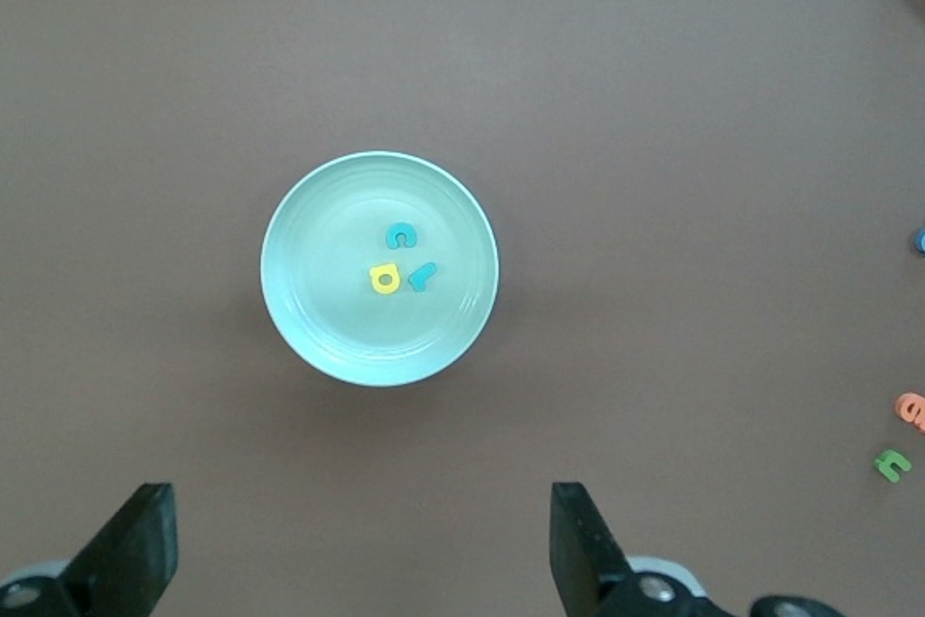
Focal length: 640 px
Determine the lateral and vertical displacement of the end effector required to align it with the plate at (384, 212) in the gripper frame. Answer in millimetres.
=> It's 8 millimetres to the left and 66 millimetres up.
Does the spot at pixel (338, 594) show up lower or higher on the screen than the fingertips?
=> In the photo, the spot at pixel (338, 594) appears lower than the fingertips.
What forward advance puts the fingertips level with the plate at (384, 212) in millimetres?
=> It's 387 millimetres.
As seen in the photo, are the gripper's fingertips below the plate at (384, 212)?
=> Yes.
